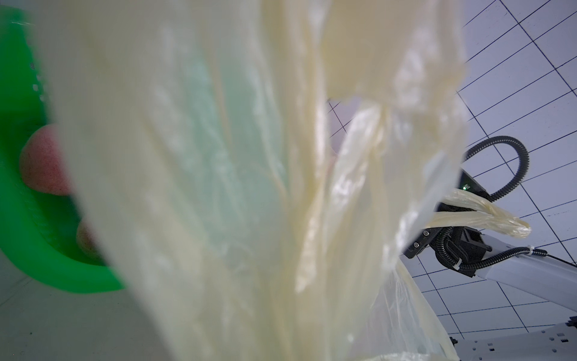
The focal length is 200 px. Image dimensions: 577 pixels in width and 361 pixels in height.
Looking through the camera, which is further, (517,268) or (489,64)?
(489,64)

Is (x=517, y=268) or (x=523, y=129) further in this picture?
(x=523, y=129)

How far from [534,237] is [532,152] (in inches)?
8.50

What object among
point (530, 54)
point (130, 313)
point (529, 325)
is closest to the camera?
point (130, 313)

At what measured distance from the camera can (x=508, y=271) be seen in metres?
0.323

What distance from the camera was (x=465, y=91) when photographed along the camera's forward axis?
22.84 inches

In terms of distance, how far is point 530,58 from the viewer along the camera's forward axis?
1.652 ft

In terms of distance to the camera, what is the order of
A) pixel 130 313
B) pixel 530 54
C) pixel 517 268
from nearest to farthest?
pixel 130 313, pixel 517 268, pixel 530 54

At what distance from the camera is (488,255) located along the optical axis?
0.331 m

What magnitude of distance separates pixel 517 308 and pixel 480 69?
648 millimetres

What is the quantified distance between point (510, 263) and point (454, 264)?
7.9 centimetres

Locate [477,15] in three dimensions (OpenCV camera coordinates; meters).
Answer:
(0.482, -0.420, 0.545)

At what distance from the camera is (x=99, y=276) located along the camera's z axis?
15.0 centimetres

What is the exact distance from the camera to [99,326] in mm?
197

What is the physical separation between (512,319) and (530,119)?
53.7 centimetres

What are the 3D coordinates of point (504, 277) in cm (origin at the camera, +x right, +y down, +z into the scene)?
(33.1, 14.6, 32.6)

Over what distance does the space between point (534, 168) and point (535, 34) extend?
12.20 inches

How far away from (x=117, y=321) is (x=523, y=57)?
0.918 meters

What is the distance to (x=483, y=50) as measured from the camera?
0.548m

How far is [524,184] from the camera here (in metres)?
0.543

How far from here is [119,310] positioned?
0.210 meters

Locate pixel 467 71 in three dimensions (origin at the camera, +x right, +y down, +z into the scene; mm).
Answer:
(473, -289, 567)
